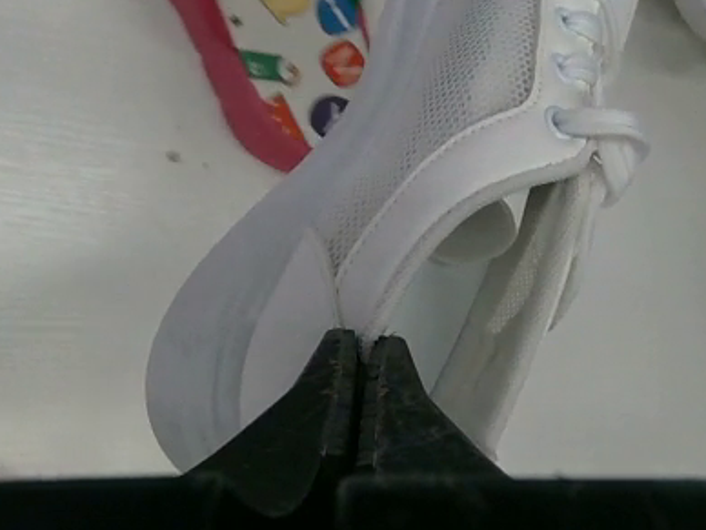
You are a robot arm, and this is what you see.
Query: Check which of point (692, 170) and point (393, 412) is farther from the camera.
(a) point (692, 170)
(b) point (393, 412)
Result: a
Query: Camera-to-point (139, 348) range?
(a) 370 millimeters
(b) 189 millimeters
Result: a
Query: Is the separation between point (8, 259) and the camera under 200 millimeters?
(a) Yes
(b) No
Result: b
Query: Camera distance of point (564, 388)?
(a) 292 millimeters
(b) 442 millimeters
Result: b
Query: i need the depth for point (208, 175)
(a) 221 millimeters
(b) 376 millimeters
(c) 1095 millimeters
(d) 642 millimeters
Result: b
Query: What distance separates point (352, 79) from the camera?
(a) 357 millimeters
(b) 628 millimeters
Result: a
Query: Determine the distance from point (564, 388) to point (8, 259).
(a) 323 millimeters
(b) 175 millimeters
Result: a
